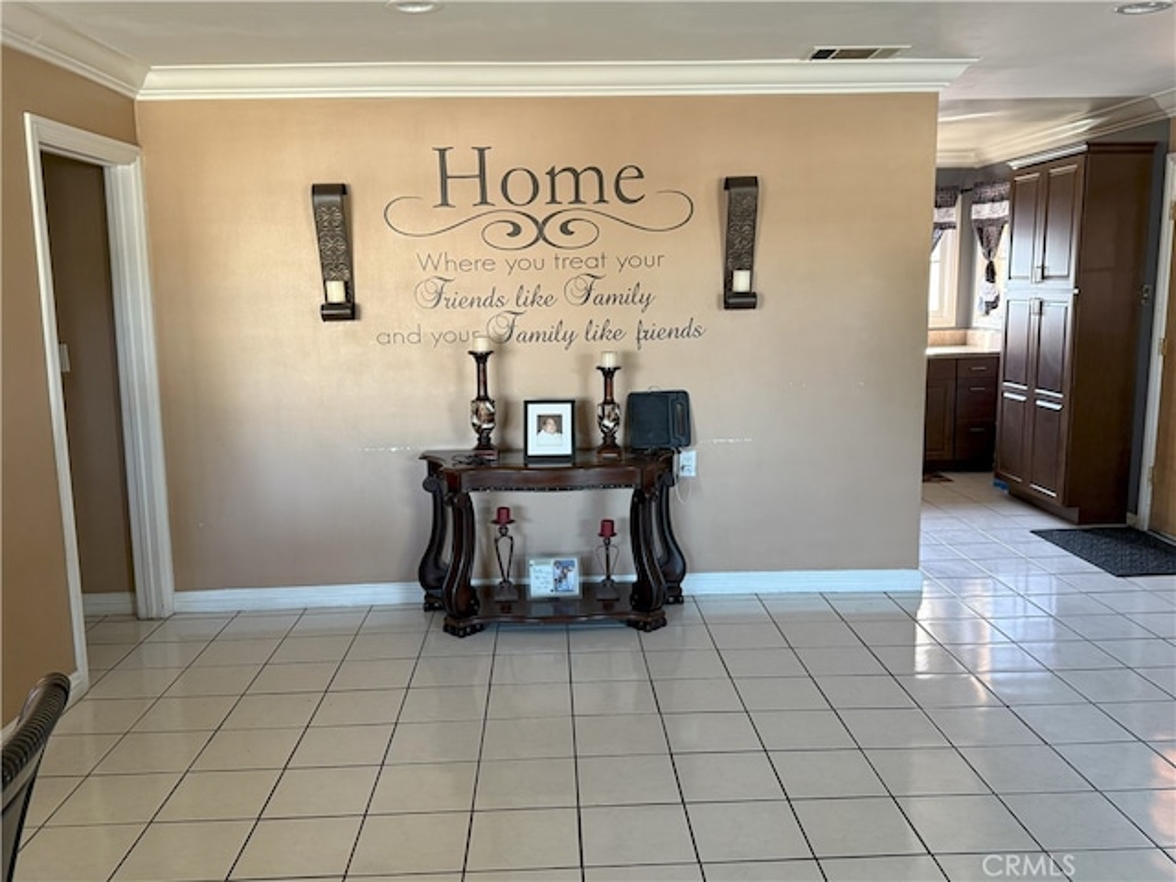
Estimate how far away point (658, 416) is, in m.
4.06
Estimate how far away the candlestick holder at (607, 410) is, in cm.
395.9
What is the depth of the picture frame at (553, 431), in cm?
393.0
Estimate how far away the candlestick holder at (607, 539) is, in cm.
408.6
